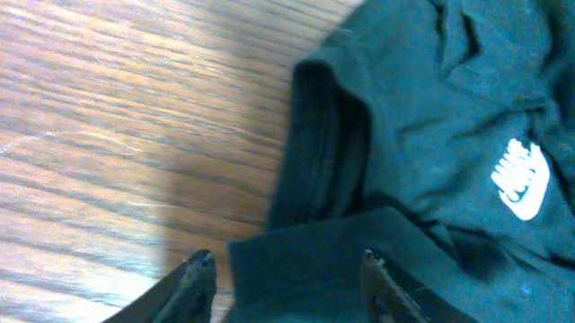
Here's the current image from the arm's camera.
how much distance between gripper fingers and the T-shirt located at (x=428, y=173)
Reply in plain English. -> The T-shirt located at (x=428, y=173) lies roughly 0.080 m from the fingertips.
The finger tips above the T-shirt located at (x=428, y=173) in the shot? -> No.
